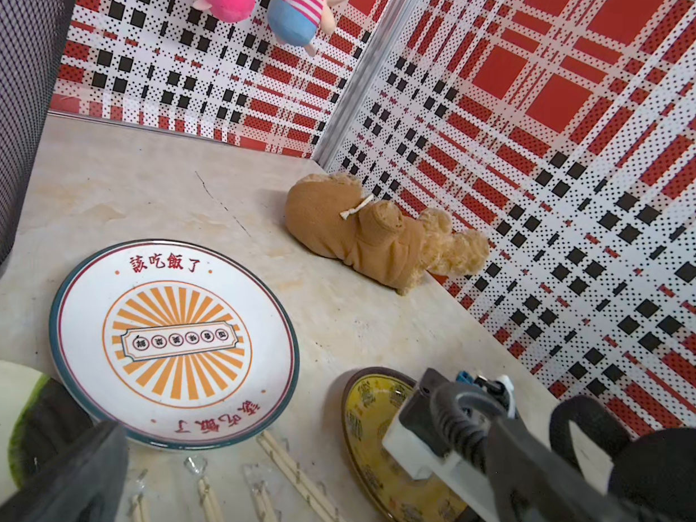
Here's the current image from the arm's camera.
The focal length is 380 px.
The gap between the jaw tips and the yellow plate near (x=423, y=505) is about two hundred eighty-seven millimetres.
